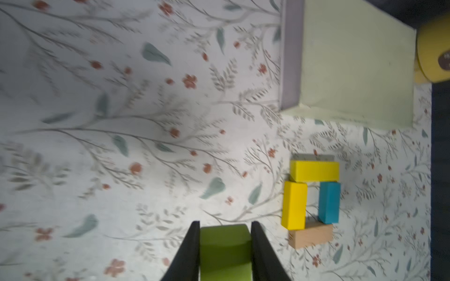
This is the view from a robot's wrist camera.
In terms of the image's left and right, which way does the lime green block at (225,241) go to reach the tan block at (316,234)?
right

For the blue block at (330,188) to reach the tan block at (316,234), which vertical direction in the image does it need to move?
down

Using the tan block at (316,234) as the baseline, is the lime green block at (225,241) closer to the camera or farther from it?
closer

